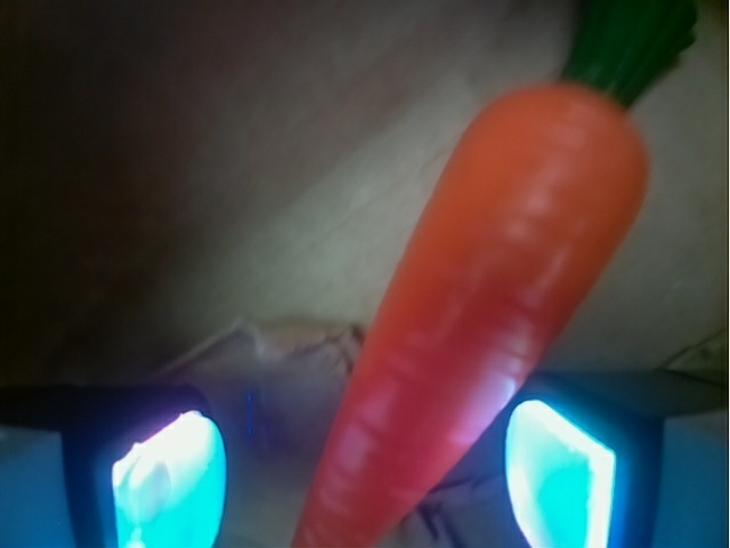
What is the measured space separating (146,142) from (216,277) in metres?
0.032

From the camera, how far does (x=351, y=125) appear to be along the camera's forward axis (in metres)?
0.073

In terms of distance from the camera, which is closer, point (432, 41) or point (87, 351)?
point (432, 41)

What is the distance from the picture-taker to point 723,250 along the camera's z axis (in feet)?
0.210

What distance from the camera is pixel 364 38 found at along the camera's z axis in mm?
67

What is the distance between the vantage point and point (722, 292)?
0.212ft

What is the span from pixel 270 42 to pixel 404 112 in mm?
29

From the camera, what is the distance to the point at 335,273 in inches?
3.13

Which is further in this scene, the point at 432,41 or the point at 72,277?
the point at 72,277

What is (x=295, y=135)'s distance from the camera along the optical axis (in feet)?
0.244

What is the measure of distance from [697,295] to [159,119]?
0.370ft

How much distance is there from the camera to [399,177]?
7.5 centimetres

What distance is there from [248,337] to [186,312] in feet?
0.052

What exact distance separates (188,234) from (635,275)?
9.2cm

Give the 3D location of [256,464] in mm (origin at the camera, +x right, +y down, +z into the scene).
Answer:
(-22, 44, 88)

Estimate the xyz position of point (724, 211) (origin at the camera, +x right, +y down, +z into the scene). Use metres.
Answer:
(0.072, -0.013, 0.063)

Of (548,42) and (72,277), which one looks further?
(72,277)

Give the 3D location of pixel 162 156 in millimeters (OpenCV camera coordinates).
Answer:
(-39, -26, 78)

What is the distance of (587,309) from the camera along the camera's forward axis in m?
0.071

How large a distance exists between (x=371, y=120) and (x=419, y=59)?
0.046ft

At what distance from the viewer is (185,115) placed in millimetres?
75
